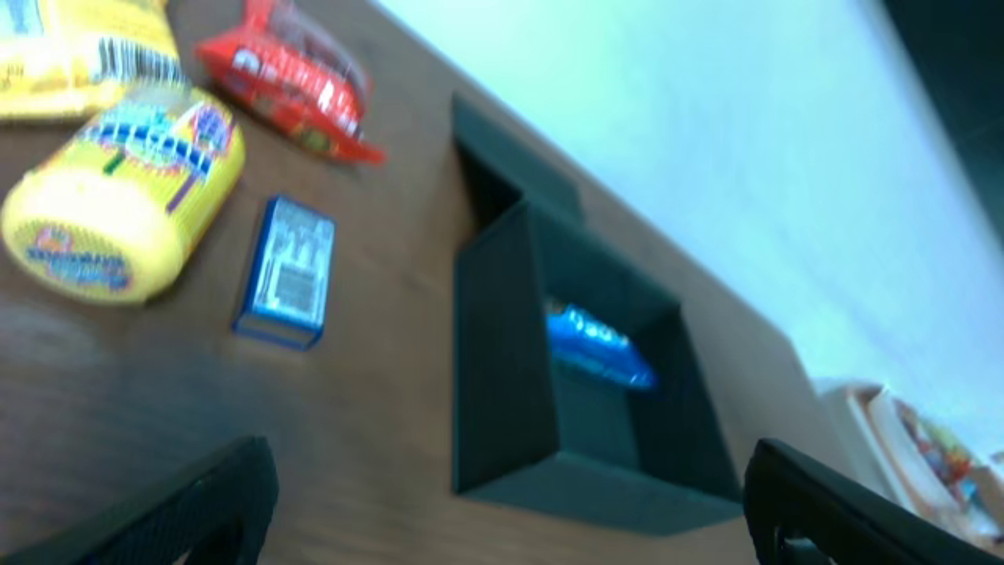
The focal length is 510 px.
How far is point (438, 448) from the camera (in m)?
0.289
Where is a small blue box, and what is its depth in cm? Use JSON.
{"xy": [280, 316], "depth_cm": 23.6}
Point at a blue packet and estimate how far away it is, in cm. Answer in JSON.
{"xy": [590, 346], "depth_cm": 39.8}
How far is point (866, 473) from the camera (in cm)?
92.0
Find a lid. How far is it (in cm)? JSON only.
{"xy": [91, 237], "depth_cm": 17.4}
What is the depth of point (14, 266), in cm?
19.2
